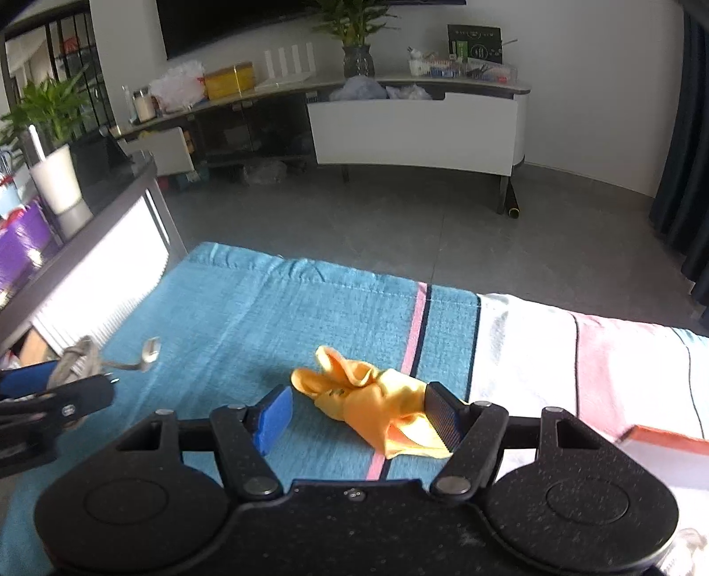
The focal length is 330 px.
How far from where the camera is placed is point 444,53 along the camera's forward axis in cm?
86.3

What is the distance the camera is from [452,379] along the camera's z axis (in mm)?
174

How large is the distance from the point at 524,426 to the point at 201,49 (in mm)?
1703

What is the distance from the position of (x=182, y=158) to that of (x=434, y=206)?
99.1 cm

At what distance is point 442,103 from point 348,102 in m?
0.25

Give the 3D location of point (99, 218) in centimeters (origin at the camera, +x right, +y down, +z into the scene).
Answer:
(-33.0, -11.9, 31.5)

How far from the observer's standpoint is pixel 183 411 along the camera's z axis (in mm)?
177

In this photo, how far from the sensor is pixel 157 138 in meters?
1.03

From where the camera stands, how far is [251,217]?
110.3cm

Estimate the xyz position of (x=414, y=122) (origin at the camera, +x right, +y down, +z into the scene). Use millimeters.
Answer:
(151, -500, 764)

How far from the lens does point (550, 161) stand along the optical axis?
105.9 centimetres

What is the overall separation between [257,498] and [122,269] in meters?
0.53

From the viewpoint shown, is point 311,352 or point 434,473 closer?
point 434,473

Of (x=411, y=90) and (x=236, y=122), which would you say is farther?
(x=236, y=122)

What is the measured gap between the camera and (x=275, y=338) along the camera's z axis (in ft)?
0.68

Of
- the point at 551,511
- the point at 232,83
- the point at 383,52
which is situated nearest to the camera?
the point at 551,511

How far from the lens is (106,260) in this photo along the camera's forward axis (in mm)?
394

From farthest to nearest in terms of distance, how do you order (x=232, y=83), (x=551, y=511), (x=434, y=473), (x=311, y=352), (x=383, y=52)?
1. (x=232, y=83)
2. (x=383, y=52)
3. (x=311, y=352)
4. (x=434, y=473)
5. (x=551, y=511)

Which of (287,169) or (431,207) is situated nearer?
(431,207)

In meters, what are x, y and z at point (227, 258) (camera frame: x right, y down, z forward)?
(-0.113, -0.046, 0.271)

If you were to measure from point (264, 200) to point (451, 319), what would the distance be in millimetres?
1149

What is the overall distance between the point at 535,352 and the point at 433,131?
2.588 feet

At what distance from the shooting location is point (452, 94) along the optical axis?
26.63 inches
